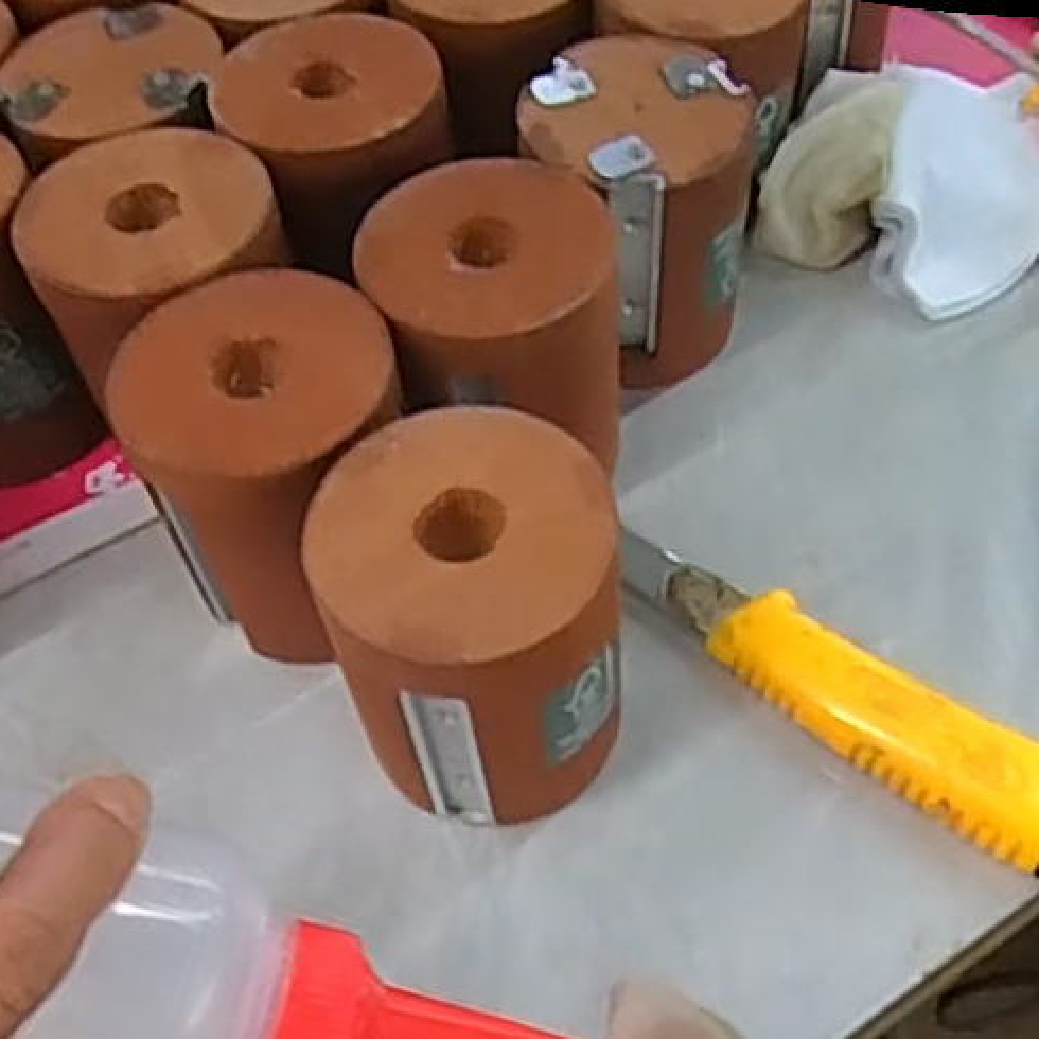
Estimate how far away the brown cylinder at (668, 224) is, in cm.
45.6
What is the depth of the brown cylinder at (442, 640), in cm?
35.4
